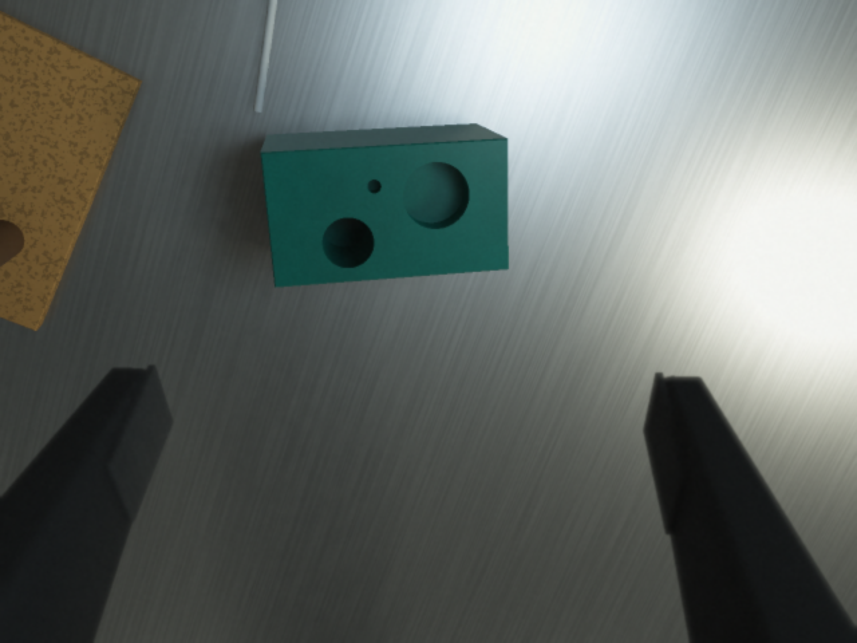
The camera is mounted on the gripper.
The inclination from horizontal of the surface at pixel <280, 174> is 0 deg.
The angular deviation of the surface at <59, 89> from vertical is 90 deg.
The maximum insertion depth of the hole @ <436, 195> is 0.4 in.
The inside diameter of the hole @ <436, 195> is 1.0 in.
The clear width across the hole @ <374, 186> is 0.2 in.
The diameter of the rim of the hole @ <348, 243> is 0.7 in.
